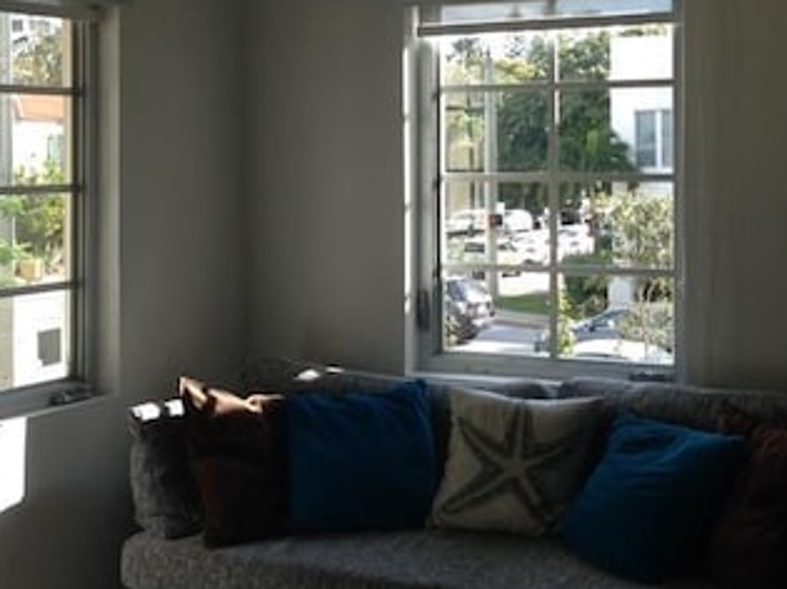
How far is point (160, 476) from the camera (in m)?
3.584
